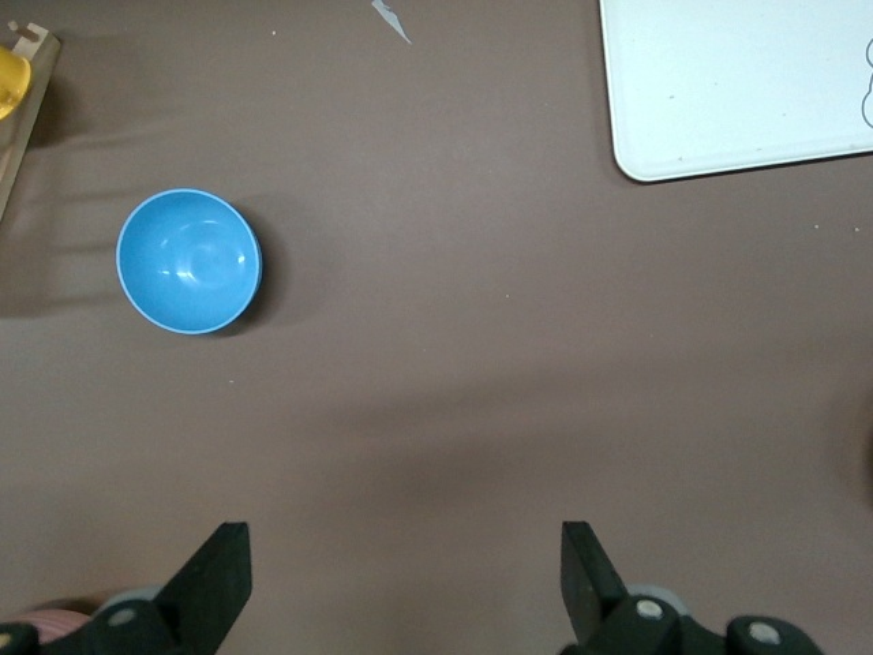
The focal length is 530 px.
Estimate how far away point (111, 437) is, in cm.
56.6
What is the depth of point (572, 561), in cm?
13.7
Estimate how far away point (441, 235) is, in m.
0.536
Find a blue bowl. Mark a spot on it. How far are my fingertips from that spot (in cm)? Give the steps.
Where the fingertips would meet: pixel (407, 533), depth ≈ 16.4 cm
Blue bowl: pixel (186, 253), depth ≈ 52.4 cm
Ahead = object depth − fingertip depth = 52.4 − 16.4 = 36.0 cm
Right of the fingertips ≈ -24.3 cm
Down from the fingertips ≈ -14.2 cm
Distance = √(ahead² + right² + down²) = √(36.0² + (-24.3)² + (-14.2)²) = 45.7 cm
